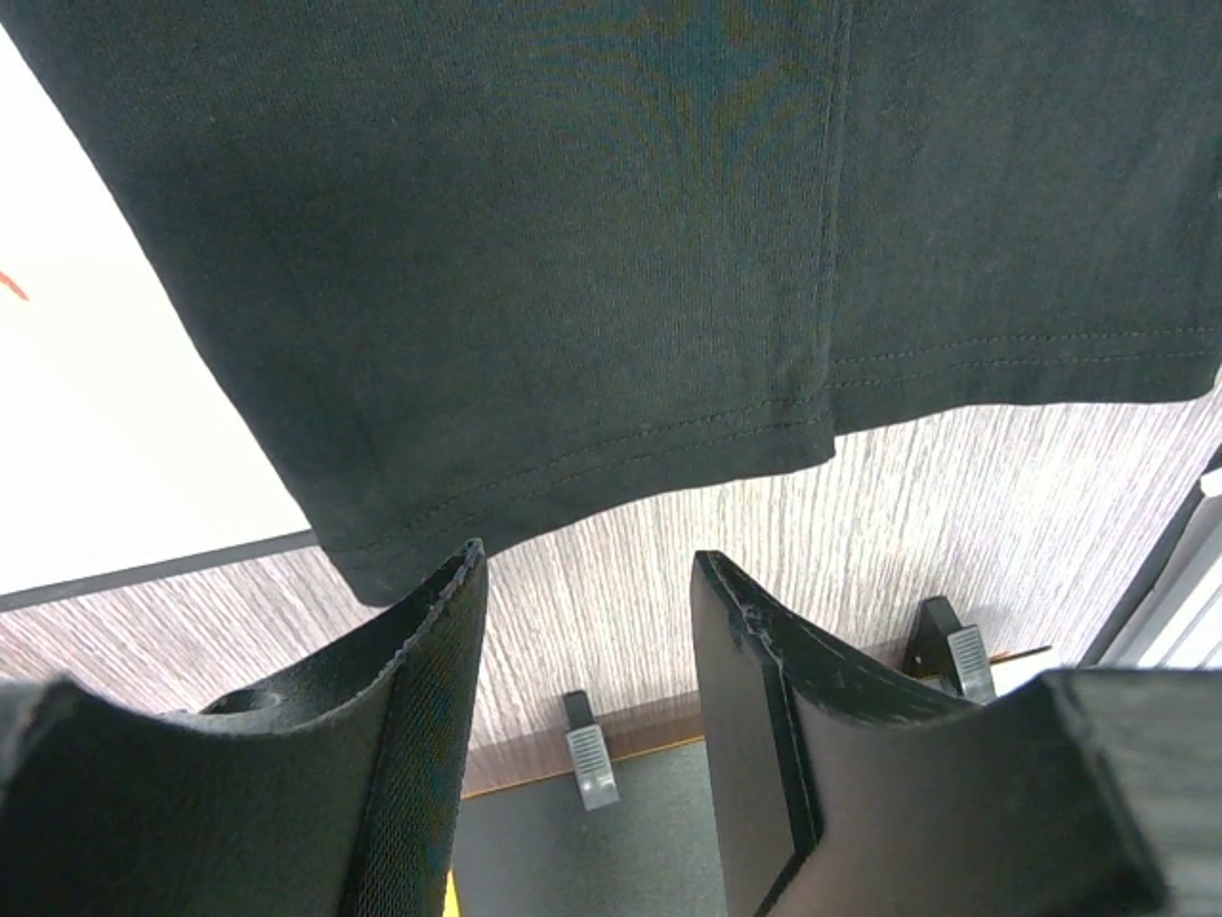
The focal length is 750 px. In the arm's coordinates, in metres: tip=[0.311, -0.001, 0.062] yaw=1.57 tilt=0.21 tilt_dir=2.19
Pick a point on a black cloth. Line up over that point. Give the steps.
Black cloth: pixel (516, 268)
Spot straight below the gripper: (565, 411)
Gap right in the picture ~ -0.009 m
Gap up in the picture ~ 0.037 m
Picture right, in the arm's axes = (cos(yaw), sin(yaw)) = (cos(1.57), sin(1.57)) = (0.001, 1.000)
Picture up, in the arm's axes = (-sin(yaw), cos(yaw)) = (-1.000, 0.001)
Move = gap right * picture right + gap up * picture up = -0.009 * (0.001, 1.000) + 0.037 * (-1.000, 0.001) = (-0.037, -0.009) m
New position = tip + move = (0.311, -0.001) + (-0.037, -0.009) = (0.274, -0.010) m
Length of the move = sqrt((-0.037)**2 + (-0.009)**2) = 0.038 m
Lined up before the move (within 0.02 m)? 0.038 >= 0.02, so no
